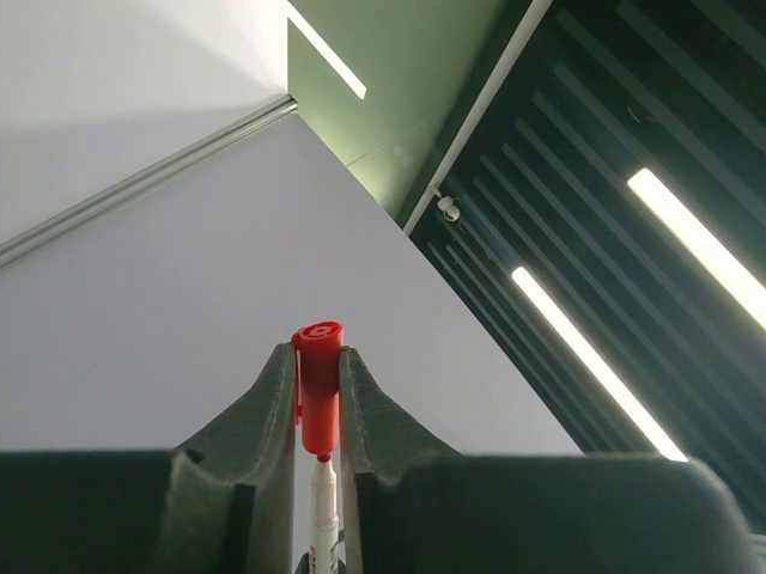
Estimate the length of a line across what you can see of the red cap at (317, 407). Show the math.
Actual size ≈ 4.0 cm
Edges: (317, 323), (317, 455)
Size in the image = 455 − 323 = 132 px
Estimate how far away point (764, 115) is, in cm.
145.8
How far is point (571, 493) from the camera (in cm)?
3.2
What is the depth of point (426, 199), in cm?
295.8
